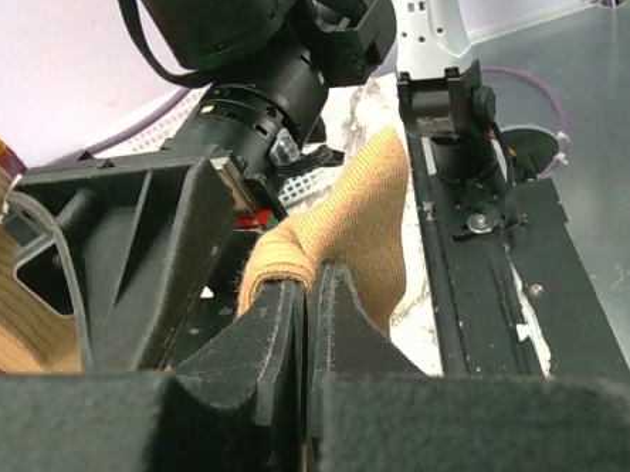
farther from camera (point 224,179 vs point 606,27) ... point 606,27
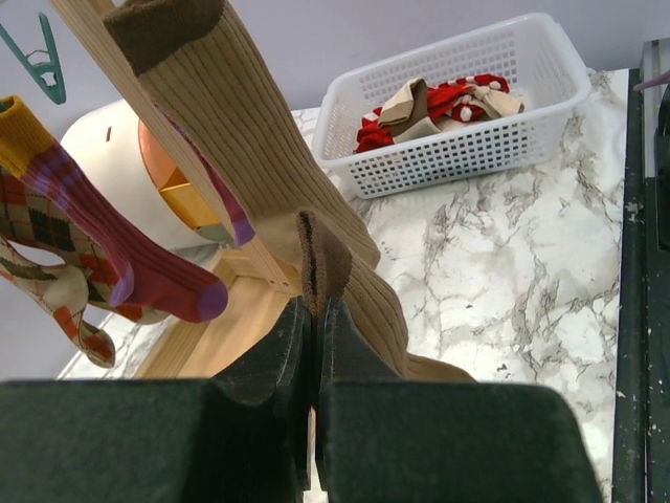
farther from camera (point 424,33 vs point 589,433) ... point 424,33
